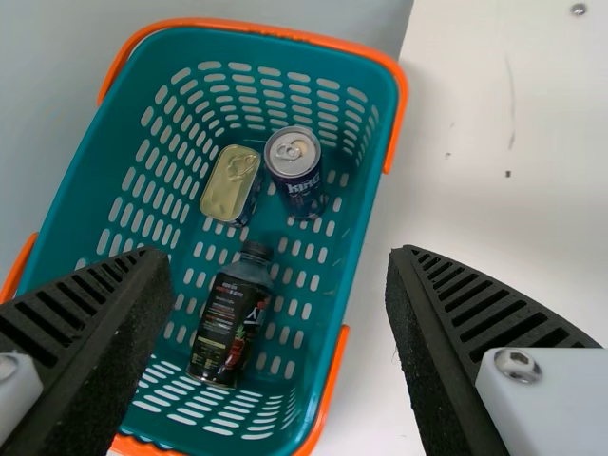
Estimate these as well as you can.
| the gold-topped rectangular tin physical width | 6 cm |
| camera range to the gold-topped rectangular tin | 47 cm |
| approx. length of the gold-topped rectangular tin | 10 cm |
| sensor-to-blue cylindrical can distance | 35 cm |
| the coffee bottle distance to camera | 40 cm |
